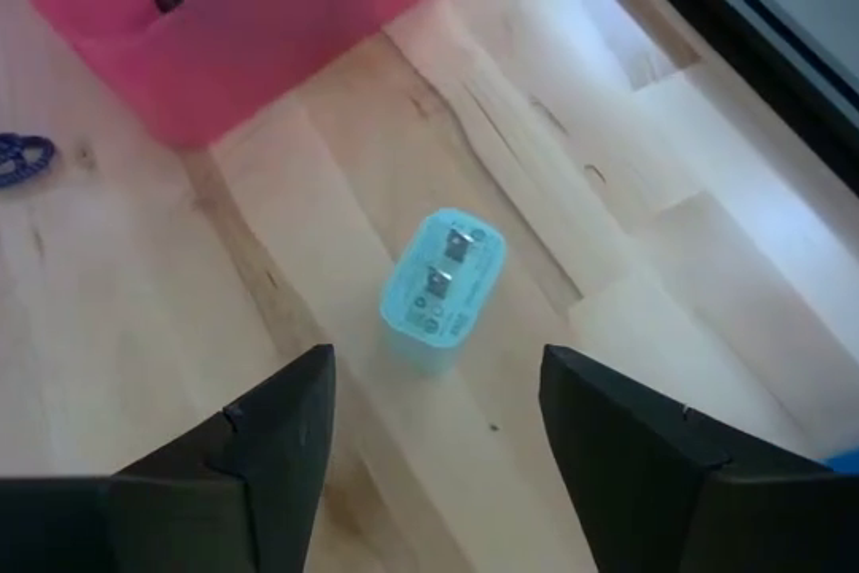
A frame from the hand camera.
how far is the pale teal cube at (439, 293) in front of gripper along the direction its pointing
44 millimetres

